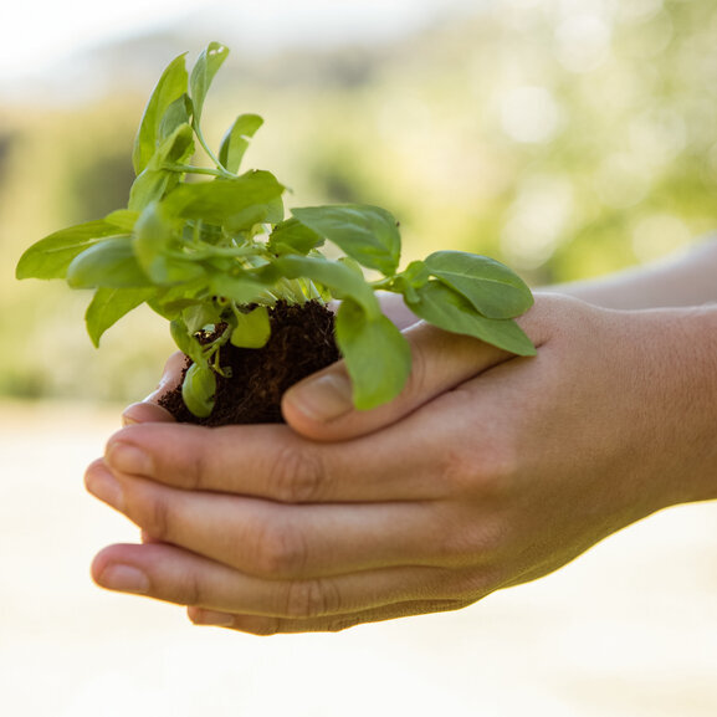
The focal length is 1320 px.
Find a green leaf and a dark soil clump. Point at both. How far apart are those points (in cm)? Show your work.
Green leaf: pixel (467, 318), depth ≈ 30.3 cm
Dark soil clump: pixel (266, 368), depth ≈ 32.5 cm
Difference across the image ≈ 4.9 cm
Depth difference = 32.5 - 30.3 = 2.2 cm
Straight-line distance = sqrt(difference across the image^2 + depth difference^2) = sqrt(4.9^2 + 2.2^2) = 5.4 cm
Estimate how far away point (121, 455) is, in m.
0.306
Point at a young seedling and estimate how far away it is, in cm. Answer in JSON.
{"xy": [259, 255], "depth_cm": 31.9}
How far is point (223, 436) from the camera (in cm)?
30.5
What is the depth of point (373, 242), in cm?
30.0
